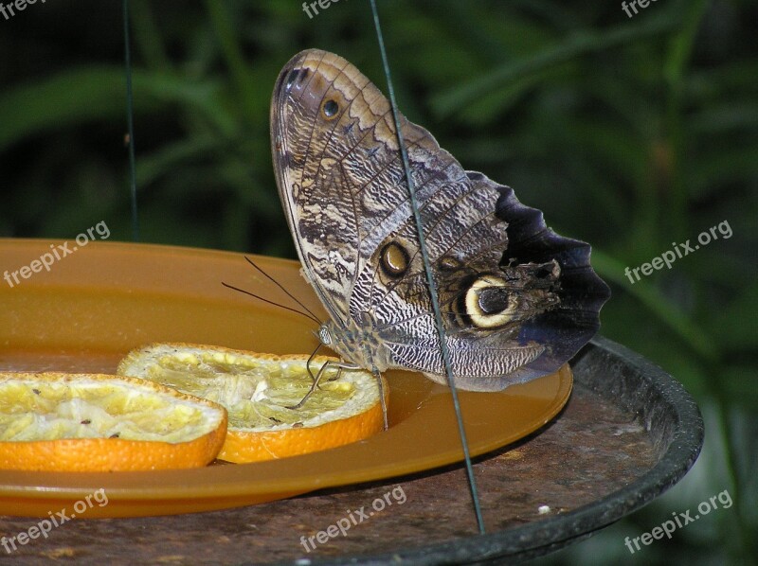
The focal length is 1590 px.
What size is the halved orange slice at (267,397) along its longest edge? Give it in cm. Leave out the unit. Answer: 6.7
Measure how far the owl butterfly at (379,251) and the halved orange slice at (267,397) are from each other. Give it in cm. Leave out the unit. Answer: 5.2
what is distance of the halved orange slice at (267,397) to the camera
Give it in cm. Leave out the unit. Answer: 39.7
